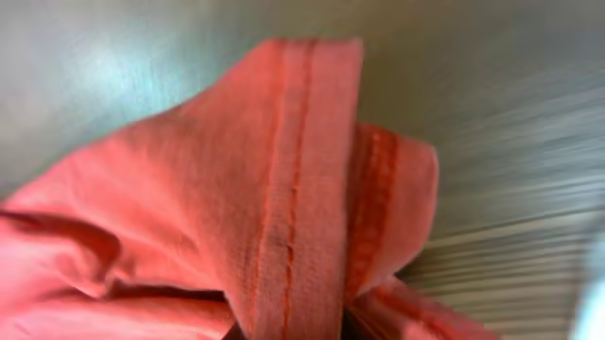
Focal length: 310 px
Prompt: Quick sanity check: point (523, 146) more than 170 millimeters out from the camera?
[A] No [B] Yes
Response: [A] No

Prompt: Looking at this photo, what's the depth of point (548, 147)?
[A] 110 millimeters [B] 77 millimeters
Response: [A] 110 millimeters

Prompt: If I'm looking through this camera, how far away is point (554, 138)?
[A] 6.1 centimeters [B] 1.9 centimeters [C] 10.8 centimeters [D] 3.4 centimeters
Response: [C] 10.8 centimeters

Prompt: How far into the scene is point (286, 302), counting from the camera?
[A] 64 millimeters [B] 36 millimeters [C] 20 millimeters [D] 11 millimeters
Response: [A] 64 millimeters

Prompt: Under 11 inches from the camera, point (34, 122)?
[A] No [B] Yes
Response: [B] Yes

